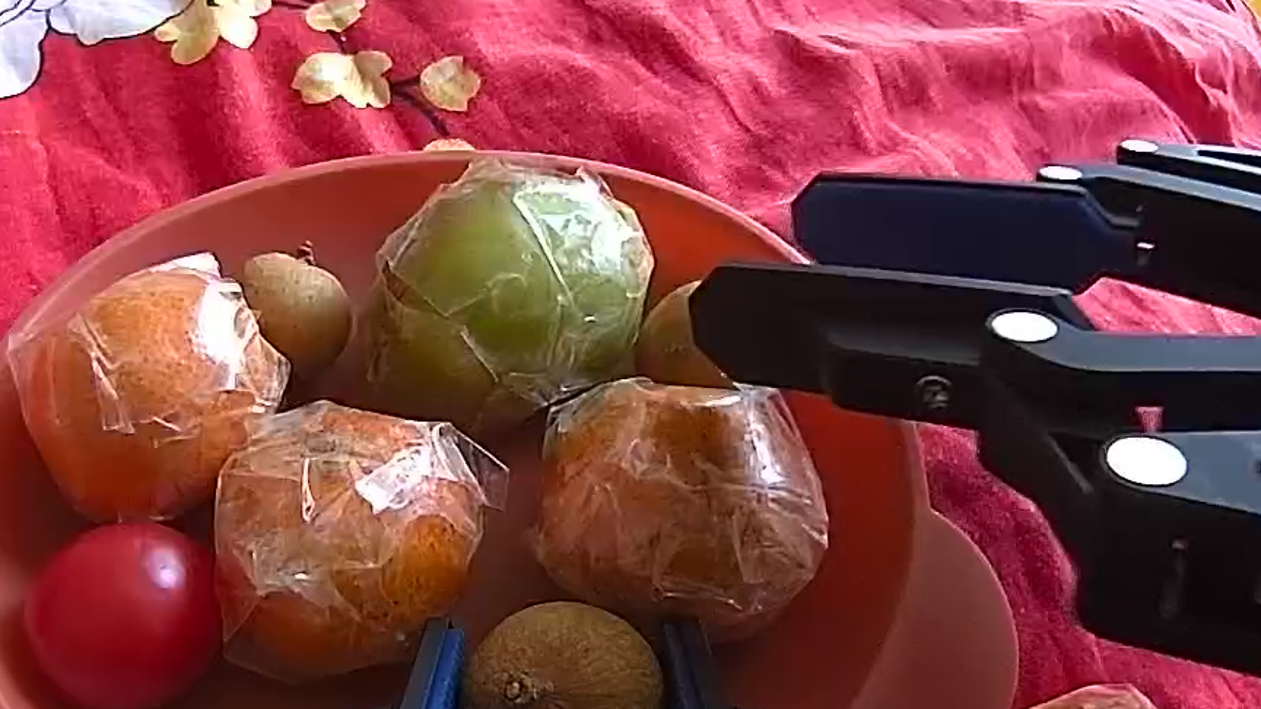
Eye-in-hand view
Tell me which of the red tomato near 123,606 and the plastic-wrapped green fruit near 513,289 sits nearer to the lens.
red tomato

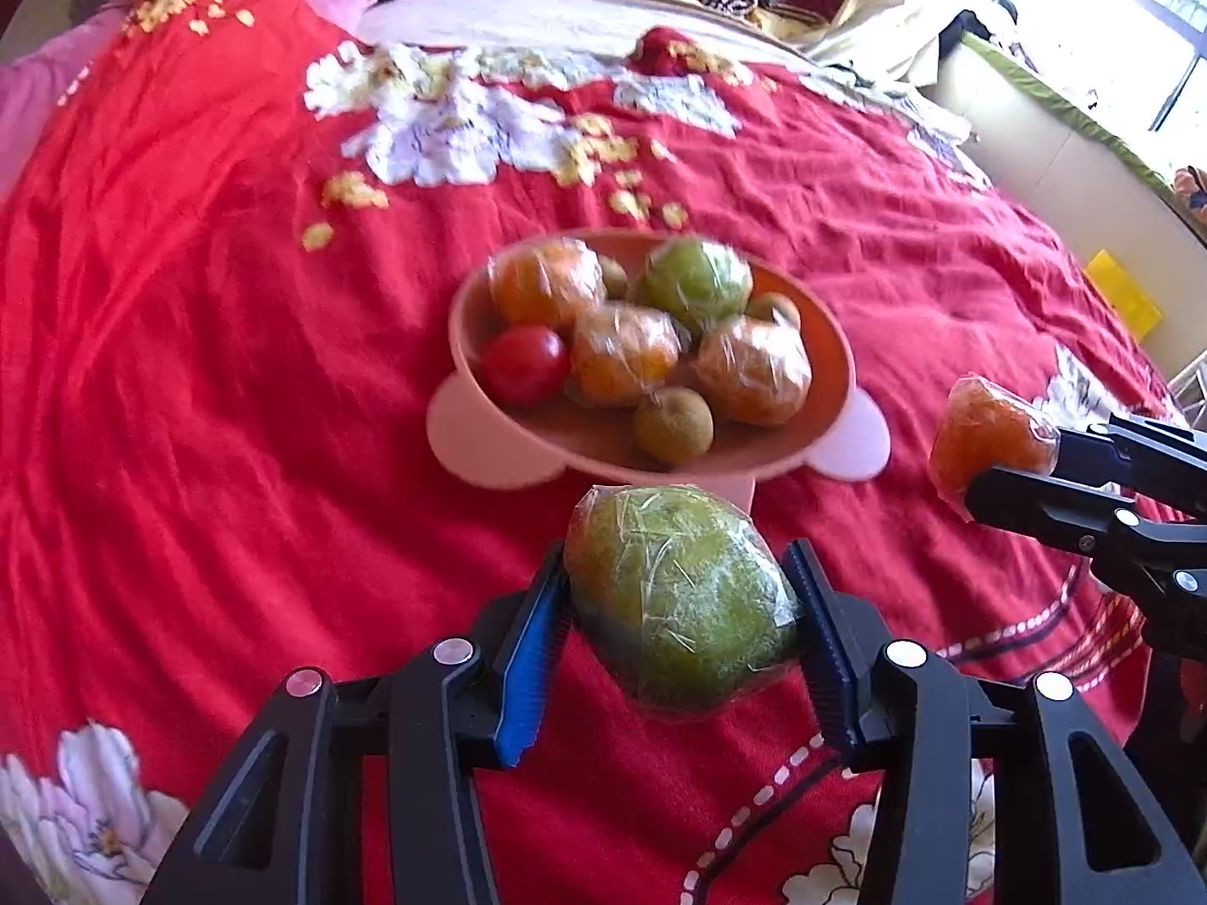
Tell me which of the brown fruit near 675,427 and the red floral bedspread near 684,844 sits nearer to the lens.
red floral bedspread

